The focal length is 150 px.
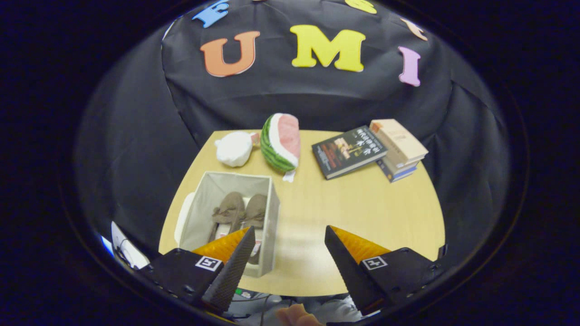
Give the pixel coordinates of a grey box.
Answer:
[272, 213]

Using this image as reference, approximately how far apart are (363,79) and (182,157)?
51.15 inches

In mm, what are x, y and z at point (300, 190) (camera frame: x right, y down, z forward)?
(21, 96, 488)

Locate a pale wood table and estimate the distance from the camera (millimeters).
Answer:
(362, 213), 415 millimeters

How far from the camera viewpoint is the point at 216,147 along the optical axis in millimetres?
675

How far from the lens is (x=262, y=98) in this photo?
0.697 m

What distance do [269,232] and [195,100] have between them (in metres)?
0.942

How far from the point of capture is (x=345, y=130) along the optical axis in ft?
2.686

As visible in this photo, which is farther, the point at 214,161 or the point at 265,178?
the point at 214,161

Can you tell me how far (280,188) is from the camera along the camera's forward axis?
1.633 ft

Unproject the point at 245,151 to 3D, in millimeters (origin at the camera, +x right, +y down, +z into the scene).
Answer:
(-185, -63, 536)

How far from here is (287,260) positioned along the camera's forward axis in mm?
319

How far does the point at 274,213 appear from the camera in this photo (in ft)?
1.173

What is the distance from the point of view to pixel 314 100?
0.689m

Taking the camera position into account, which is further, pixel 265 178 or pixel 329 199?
pixel 329 199

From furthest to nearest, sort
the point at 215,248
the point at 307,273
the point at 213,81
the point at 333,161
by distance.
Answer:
the point at 213,81
the point at 333,161
the point at 307,273
the point at 215,248

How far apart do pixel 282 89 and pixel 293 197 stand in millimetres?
600

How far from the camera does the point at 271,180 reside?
0.321m

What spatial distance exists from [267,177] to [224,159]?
0.273 meters
